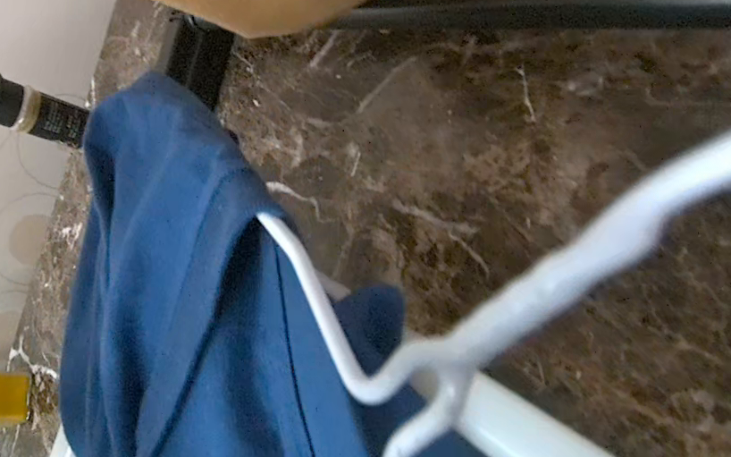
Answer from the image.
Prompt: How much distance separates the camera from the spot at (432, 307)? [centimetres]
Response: 27.8 cm

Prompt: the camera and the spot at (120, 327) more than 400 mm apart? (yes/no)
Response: no

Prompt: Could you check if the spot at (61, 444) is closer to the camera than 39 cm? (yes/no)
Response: yes

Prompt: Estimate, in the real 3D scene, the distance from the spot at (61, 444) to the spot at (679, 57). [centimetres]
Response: 29.2 cm

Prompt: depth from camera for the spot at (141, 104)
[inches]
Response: 8.7 in

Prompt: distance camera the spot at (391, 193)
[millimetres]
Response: 302 mm

